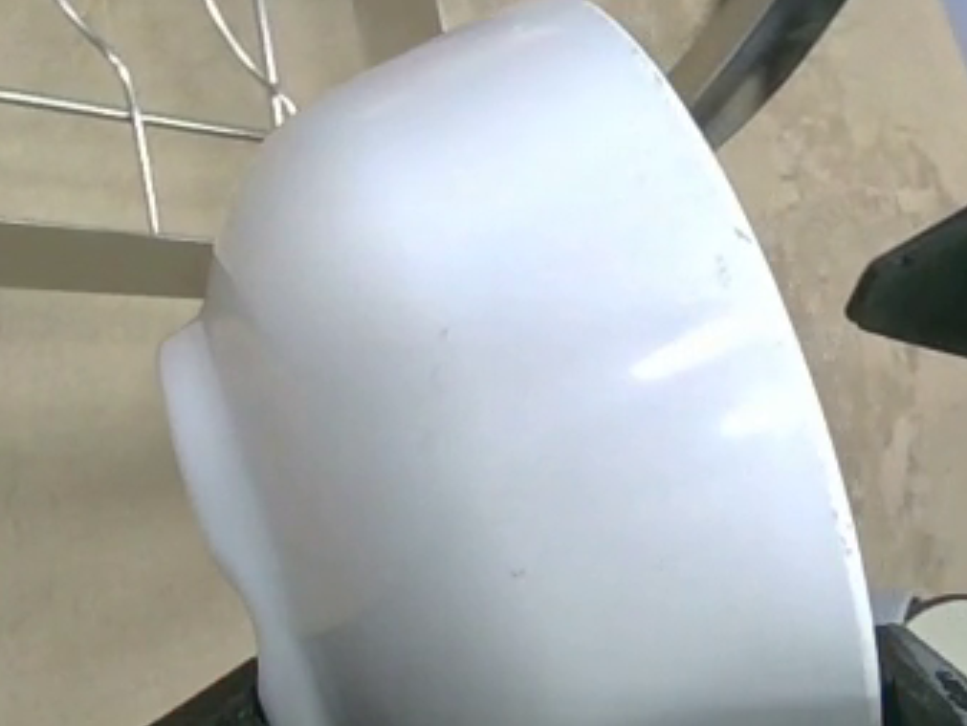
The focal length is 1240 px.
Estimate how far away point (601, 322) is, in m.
0.104
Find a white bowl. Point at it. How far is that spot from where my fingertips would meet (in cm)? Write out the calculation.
Where the fingertips would meet: at (605, 654), depth ≈ 14.8 cm
White bowl: at (512, 463), depth ≈ 10.3 cm
Forward = object depth − fingertip depth = 10.3 − 14.8 = -4.5 cm
Right of the fingertips ≈ -0.5 cm
Down from the fingertips ≈ -2.3 cm
Straight-line distance = √(forward² + right² + down²) = √((-4.5)² + (-0.5)² + (-2.3)²) = 5.1 cm
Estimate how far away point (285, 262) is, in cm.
10.8
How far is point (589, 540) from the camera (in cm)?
10.3
